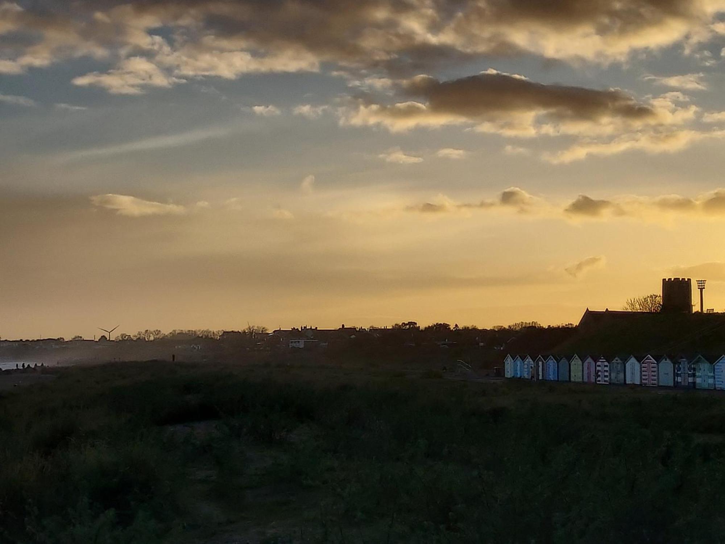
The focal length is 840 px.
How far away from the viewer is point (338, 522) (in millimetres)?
10344

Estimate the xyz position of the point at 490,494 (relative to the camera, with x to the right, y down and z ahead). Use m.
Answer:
(1.36, 2.37, 8.93)

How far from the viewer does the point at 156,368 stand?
6669 centimetres

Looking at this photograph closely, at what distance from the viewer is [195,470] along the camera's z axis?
15.6m

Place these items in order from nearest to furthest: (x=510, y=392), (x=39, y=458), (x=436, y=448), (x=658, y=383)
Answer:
1. (x=39, y=458)
2. (x=436, y=448)
3. (x=510, y=392)
4. (x=658, y=383)

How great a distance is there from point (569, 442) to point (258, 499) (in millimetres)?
6594

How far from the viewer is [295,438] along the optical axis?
20.2m

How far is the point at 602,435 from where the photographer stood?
16.5m

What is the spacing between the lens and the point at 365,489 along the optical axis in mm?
11484

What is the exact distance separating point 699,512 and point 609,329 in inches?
2856

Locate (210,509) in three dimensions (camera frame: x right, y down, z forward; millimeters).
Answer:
(-2237, 3504, 12352)

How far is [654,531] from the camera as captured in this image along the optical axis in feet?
25.3

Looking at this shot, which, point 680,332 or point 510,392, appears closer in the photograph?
point 510,392

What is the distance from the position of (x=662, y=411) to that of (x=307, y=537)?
22.4 m

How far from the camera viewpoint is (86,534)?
8578 millimetres

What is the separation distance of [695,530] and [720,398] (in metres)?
35.3

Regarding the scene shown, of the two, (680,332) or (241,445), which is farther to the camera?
(680,332)

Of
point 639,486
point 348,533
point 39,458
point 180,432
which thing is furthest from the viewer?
point 180,432

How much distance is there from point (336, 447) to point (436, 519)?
25.0ft

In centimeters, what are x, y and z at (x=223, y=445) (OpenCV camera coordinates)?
(-256, 320, 1540)

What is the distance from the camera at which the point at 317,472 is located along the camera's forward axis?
14352mm

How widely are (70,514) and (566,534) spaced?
559 cm

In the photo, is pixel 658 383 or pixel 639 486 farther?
pixel 658 383
